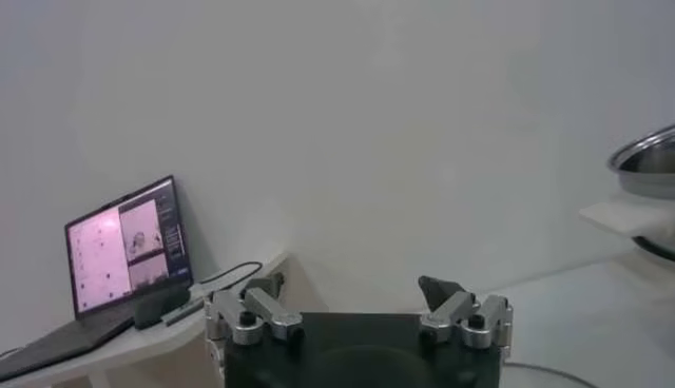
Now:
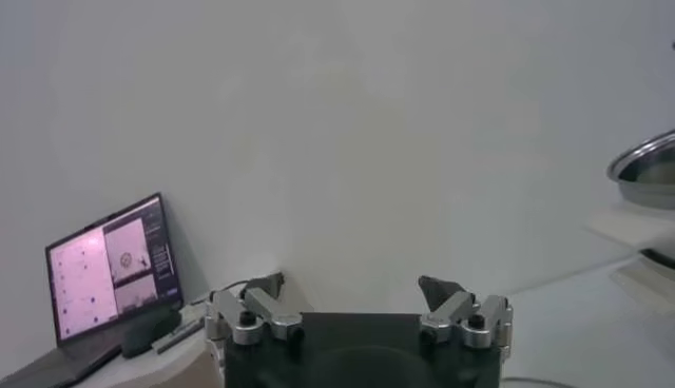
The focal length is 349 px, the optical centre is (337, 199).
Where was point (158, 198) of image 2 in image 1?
[171, 181]
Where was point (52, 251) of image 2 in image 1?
[70, 229]
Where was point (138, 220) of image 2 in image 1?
[152, 202]
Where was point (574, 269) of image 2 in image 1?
[577, 262]
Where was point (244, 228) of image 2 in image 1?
[252, 211]
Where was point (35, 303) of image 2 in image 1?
[55, 277]
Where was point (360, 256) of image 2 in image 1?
[364, 243]
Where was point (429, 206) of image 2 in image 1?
[434, 195]
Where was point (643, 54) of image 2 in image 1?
[660, 45]
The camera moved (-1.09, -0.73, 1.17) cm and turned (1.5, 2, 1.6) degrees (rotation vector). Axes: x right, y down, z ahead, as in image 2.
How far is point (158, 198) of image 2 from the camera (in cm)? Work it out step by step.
In image 1: (171, 181)
Lens distortion: small
Corrected for the turn = (171, 181) rotated by (-1.5, -2, -1.6) degrees = (156, 195)
Disparity in y = 195 - 198 = -3 px, too small to triangulate
Estimated depth ≈ 70.9 cm
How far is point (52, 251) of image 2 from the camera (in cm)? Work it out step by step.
In image 1: (70, 229)
Lens distortion: small
Corrected for the turn = (70, 229) rotated by (-1.5, -2, -1.6) degrees = (50, 247)
Disparity in y = 247 - 251 = -4 px, too small to triangulate
Estimated depth ≈ 77.8 cm
